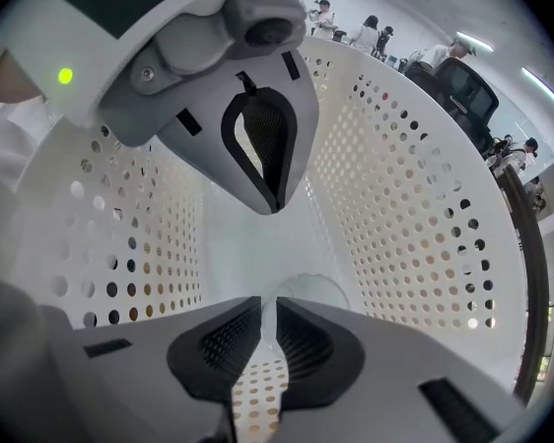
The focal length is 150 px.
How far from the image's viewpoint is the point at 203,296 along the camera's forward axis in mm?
204

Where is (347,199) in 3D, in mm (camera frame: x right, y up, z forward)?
(120, 37, 243)

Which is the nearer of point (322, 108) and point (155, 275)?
point (155, 275)

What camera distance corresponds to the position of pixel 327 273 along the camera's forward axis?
26.3cm

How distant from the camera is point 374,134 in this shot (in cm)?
16.3

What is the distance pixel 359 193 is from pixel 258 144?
0.170 meters

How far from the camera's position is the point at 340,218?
26.9 centimetres

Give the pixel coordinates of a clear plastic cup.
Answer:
[326,289]

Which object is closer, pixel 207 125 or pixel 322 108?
pixel 207 125

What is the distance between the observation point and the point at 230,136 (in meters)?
0.089

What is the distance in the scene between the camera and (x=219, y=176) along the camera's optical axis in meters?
0.098

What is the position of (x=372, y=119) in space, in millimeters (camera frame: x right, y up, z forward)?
(126, 132, 158)

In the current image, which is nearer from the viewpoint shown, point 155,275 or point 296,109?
point 296,109

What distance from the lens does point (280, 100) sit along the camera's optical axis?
0.090 meters

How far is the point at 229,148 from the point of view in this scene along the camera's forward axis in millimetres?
91

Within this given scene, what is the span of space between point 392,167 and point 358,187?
0.220 feet

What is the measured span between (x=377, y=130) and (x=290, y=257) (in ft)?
0.772

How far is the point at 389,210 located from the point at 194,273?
0.934ft
